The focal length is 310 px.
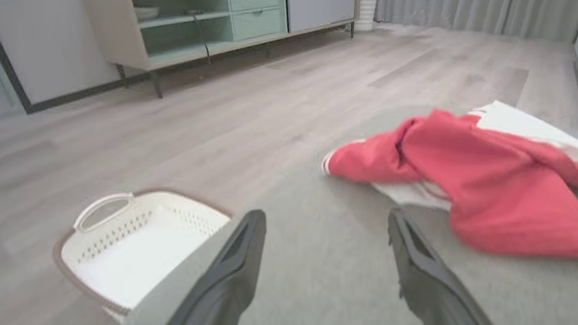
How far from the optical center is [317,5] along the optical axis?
2.338 m

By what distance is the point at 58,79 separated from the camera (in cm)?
162.6

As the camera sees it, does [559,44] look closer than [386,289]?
No

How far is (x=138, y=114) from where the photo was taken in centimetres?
150.0

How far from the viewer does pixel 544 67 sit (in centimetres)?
189.9

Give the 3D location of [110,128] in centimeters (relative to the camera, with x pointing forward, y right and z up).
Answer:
(137.8, -73.0, 13.5)

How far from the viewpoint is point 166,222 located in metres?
0.673

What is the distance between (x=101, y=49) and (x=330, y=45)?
164.3 centimetres

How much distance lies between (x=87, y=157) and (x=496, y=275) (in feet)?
4.265

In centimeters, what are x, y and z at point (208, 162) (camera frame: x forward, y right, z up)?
(108.2, -26.5, -0.2)

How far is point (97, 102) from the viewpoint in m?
1.653

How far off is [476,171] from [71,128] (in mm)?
1606

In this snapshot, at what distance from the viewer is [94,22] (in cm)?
164.0

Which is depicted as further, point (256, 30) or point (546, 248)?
point (256, 30)

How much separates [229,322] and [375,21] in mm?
4161

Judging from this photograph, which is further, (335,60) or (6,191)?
(335,60)

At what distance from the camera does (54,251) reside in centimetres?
54.8
